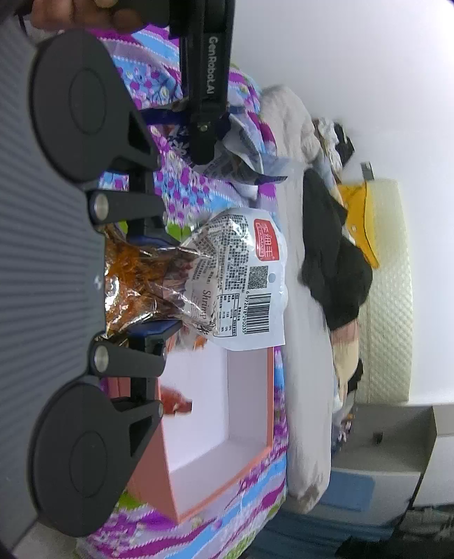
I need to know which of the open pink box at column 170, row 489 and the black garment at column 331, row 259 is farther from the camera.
the black garment
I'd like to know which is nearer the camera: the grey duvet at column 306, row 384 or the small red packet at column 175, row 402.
the small red packet
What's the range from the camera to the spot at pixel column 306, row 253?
approximately 91.5 centimeters
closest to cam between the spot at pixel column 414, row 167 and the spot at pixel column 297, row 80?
the spot at pixel column 297, row 80
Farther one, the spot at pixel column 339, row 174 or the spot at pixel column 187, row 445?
the spot at pixel column 339, row 174
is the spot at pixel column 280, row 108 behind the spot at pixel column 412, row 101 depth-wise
nope
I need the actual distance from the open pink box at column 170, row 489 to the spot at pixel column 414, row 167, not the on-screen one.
approximately 244.8 centimeters
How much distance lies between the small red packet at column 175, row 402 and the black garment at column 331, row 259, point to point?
approximately 77.0 centimeters
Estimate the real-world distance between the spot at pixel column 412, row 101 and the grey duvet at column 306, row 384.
approximately 198.7 centimeters
